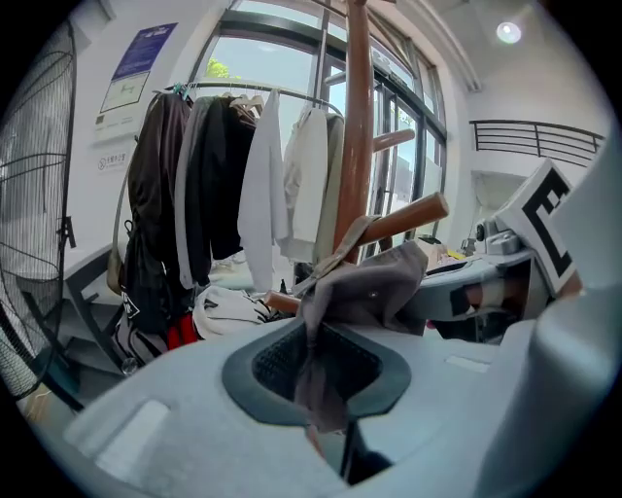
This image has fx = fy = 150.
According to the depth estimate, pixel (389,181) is 134 centimetres from the camera.
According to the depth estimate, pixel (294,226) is 51 centimetres from the camera.
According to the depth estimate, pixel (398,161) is 136 centimetres from the camera.
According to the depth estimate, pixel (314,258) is 55 centimetres from the camera.
